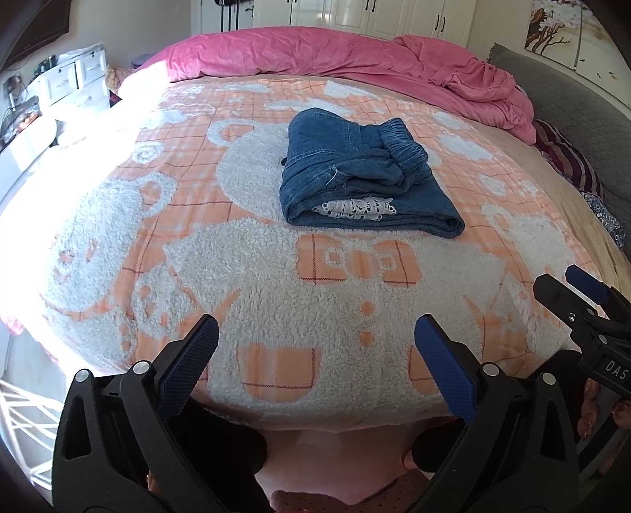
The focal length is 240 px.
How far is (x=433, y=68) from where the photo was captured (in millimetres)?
630

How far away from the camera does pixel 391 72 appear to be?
65.7cm

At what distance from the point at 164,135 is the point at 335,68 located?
0.664 meters

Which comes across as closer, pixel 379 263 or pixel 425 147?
pixel 379 263

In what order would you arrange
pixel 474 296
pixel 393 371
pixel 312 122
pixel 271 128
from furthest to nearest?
1. pixel 271 128
2. pixel 312 122
3. pixel 474 296
4. pixel 393 371

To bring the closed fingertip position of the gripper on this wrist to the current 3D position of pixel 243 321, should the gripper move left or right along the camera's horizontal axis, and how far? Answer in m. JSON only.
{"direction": "left", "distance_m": 0.051}

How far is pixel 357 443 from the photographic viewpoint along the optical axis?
444 mm

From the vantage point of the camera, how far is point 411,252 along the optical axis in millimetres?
210

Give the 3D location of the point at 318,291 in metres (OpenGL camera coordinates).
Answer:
(0.002, -0.029, -0.180)

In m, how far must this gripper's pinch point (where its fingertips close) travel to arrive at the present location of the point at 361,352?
0.058

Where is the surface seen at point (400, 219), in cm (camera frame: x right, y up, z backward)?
(8.0, 3.1, -21.9)

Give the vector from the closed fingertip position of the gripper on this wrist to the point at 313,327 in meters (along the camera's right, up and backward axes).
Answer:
(-0.001, -0.018, -0.036)

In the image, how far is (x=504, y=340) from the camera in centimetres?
16.8

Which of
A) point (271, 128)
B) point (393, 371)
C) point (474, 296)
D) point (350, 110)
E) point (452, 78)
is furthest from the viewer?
point (452, 78)

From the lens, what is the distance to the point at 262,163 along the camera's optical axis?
0.919 ft

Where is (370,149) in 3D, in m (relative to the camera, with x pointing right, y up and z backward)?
(0.055, 0.101, -0.219)

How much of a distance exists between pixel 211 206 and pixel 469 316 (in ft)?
0.860

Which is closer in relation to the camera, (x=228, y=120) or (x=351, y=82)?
(x=228, y=120)

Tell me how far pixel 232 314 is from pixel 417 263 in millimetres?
160

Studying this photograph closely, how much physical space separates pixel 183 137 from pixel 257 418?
1.278 feet

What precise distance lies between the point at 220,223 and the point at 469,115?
94.7cm

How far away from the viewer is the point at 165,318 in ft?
0.514

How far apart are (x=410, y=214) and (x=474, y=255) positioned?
8.6 cm

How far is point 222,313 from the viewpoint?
165 mm

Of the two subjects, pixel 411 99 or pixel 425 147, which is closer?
pixel 425 147

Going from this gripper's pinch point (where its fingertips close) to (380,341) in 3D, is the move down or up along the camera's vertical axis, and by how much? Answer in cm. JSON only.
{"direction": "down", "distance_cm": 3.1}

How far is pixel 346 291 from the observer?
7.17 inches
